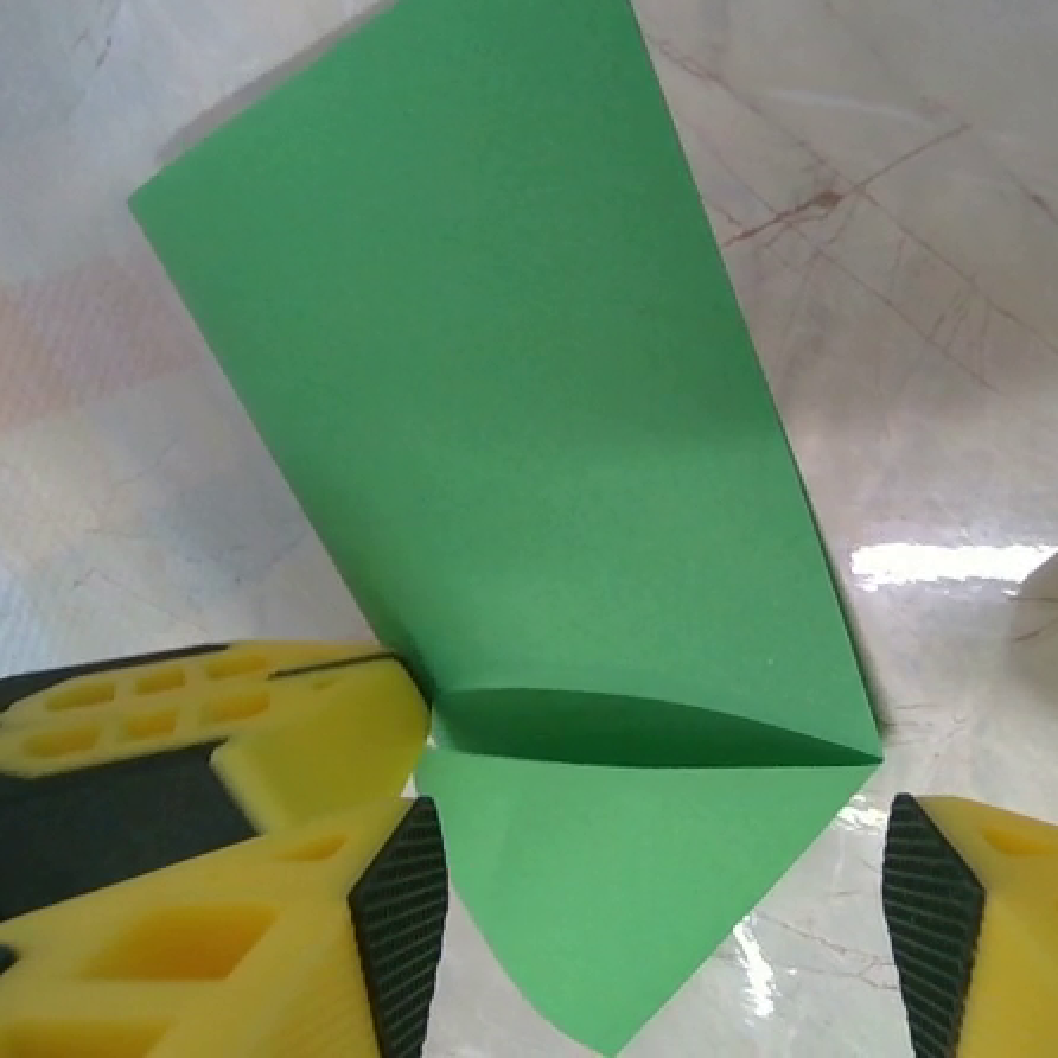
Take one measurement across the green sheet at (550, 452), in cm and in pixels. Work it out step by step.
Actual size ≈ 13.5 cm
Endpoints: (351, 36), (761, 894)
Size in the image = sqrt((761 - 351)^2 + (894 - 36)^2) = 951 px
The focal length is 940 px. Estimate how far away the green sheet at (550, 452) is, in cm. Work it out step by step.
Depth = focal length * actual size / size in the image = 940 * 13.5 / 951 = 13.3 cm
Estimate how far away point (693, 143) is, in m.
0.094
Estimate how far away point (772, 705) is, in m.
0.124
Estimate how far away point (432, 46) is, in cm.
10.7
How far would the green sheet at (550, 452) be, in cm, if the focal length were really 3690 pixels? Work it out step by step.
Depth = focal length * actual size / size in the image = 3690 * 13.5 / 951 = 52.4 cm
